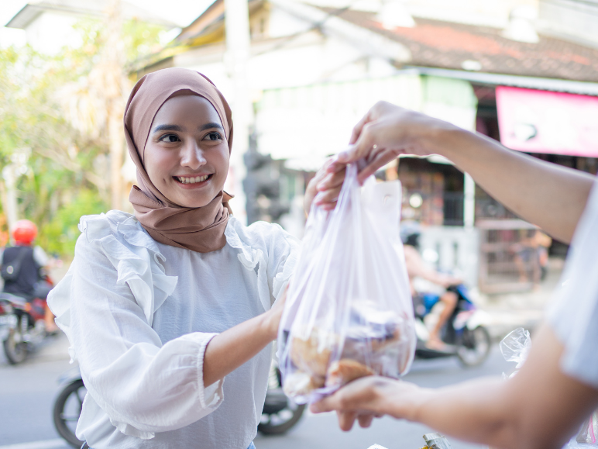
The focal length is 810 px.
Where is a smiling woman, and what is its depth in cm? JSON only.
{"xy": [169, 316], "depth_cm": 135.6}
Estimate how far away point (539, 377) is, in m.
0.820
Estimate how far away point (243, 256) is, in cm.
144.7
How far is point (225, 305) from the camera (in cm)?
142.0
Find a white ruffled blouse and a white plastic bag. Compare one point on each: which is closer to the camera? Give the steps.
White ruffled blouse: at (168, 336), depth ≈ 134.1 cm
White plastic bag: at (348, 295), depth ≈ 109.6 cm
Compare the depths: 109.6 < 134.1
Closer to the camera: white plastic bag
